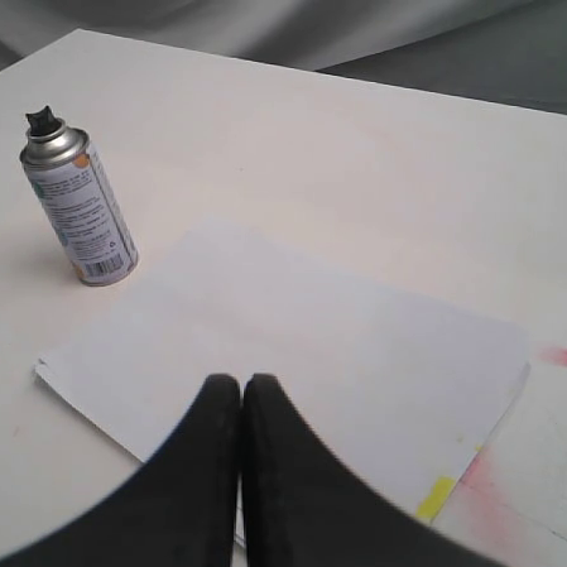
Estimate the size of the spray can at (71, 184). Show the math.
True size ≈ 16.7 cm
Edges: (36, 113), (119, 280)
Size in pixels = √((119 - 36)² + (280 - 113)²) = 186 px
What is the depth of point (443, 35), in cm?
94.3
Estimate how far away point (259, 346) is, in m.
0.482
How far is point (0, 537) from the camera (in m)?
0.412
